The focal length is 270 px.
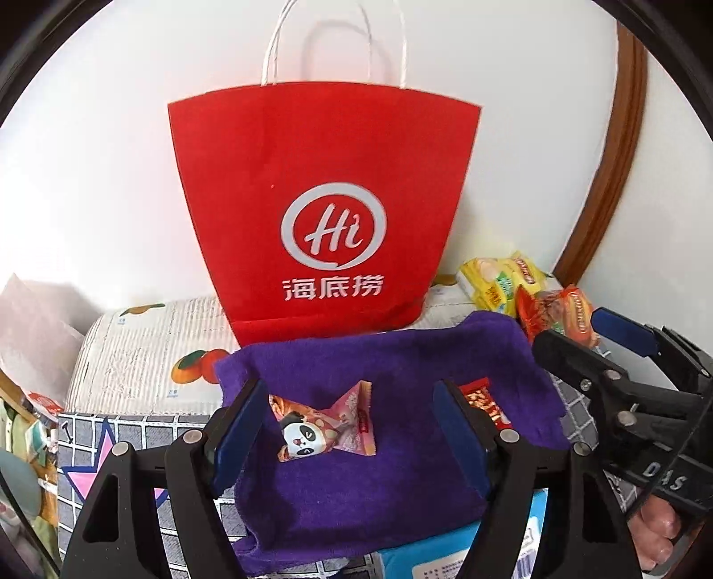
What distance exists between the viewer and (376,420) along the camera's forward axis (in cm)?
25.9

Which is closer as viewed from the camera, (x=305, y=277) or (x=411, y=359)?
(x=305, y=277)

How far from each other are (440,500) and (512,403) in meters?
0.144

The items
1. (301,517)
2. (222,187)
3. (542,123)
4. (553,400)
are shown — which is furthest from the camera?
(542,123)

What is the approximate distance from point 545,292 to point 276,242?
1.190ft

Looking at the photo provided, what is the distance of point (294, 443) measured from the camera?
0.196m

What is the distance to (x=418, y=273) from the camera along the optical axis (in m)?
0.270

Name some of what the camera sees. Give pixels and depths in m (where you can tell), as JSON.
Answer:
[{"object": "pink panda snack packet", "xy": [325, 428], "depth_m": 0.194}, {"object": "fruit-printed white pack", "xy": [134, 348], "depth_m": 0.286}, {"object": "blue pack", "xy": [446, 557]}, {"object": "tall red paper bag", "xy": [325, 214], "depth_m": 0.199}, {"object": "purple cloth", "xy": [379, 490], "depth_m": 0.210}]

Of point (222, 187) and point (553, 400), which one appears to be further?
point (553, 400)

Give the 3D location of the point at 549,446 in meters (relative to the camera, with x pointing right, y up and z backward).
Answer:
(0.220, -0.153, -0.216)

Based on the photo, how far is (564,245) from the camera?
498mm

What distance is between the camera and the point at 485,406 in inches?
9.94

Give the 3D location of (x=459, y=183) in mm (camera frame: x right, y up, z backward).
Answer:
(91, 105, -201)

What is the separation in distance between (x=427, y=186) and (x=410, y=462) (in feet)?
0.809

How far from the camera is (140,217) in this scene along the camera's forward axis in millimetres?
253

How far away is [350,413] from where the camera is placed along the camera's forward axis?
0.200 meters

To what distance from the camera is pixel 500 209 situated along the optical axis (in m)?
0.385

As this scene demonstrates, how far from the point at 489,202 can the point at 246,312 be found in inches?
15.02
